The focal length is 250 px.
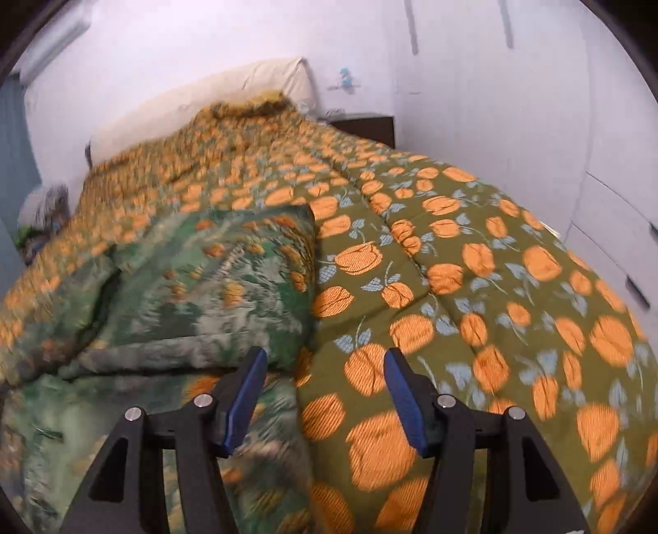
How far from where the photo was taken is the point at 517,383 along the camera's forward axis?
138mm

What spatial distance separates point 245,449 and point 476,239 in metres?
0.294

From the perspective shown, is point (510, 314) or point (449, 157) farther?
point (449, 157)

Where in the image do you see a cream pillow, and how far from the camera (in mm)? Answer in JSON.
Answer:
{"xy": [230, 88], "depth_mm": 1171}

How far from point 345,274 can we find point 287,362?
11.9 cm

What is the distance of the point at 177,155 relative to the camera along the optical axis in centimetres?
105.3

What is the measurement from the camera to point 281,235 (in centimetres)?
24.7

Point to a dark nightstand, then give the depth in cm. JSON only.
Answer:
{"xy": [365, 125], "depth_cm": 138.9}

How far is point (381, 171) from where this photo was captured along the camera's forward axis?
41.0cm

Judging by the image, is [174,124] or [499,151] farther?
[174,124]

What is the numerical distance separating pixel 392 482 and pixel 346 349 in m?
0.108

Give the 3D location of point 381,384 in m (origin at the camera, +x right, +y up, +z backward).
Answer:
(0.041, -0.073, -0.167)

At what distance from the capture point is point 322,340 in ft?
0.669

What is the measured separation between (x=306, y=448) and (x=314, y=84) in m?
2.019

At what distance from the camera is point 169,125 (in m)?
1.168

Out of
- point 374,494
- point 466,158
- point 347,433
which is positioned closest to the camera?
point 374,494

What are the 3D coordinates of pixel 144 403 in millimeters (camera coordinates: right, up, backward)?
(-140, -95, -144)

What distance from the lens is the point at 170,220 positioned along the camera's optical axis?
375mm

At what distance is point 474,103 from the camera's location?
86.8 centimetres

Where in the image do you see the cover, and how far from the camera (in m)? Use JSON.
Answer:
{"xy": [472, 287], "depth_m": 0.211}
